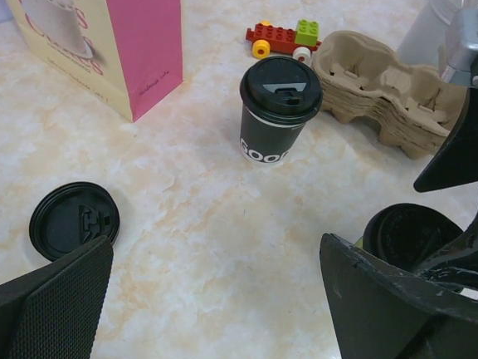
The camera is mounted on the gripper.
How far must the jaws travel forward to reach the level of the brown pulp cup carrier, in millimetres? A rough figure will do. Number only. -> 314
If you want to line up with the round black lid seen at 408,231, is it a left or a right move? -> right
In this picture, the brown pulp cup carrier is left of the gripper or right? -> right
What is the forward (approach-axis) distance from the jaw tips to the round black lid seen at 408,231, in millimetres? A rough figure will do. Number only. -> 97
